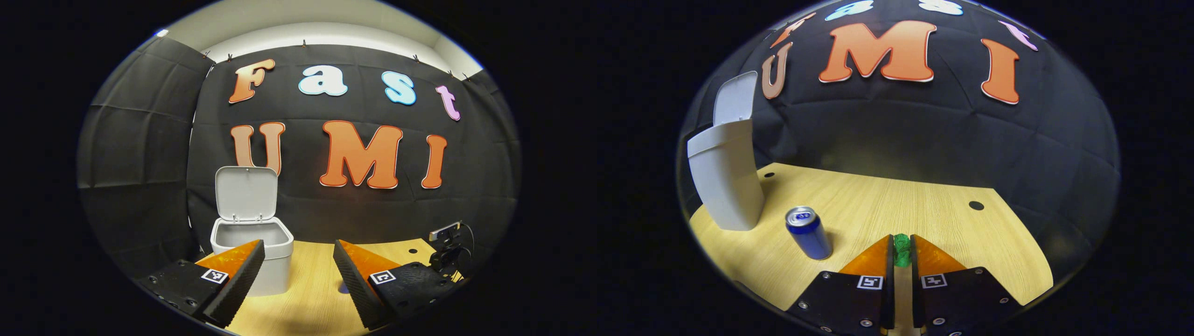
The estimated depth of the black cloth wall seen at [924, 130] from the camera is 43.0 cm.
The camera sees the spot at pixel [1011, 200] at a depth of 52.5 cm.
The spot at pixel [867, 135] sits 45.9 cm from the camera.
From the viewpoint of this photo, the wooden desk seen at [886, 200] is 42.6 cm away.
